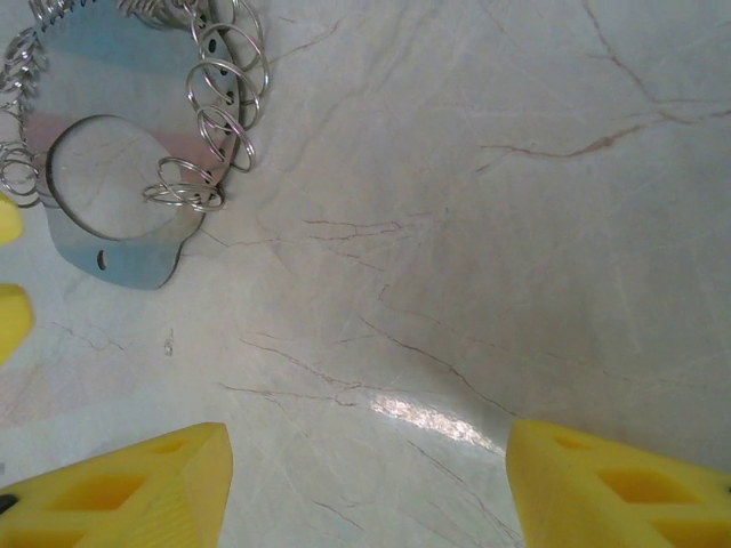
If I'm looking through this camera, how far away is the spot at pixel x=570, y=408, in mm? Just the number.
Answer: 90
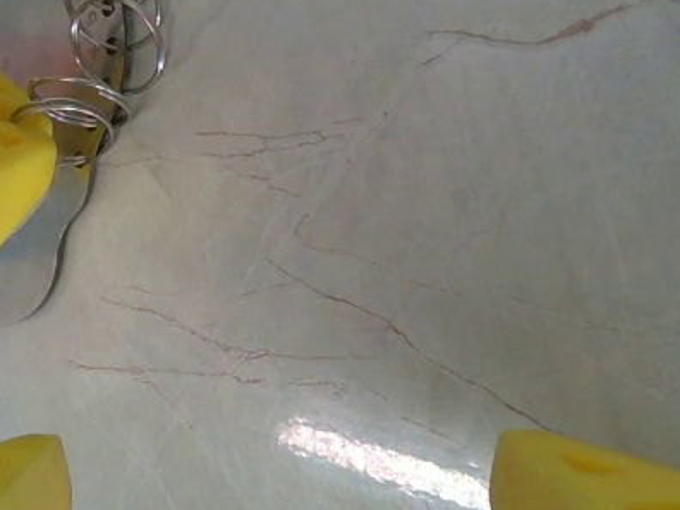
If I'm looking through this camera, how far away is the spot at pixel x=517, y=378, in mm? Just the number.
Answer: 111
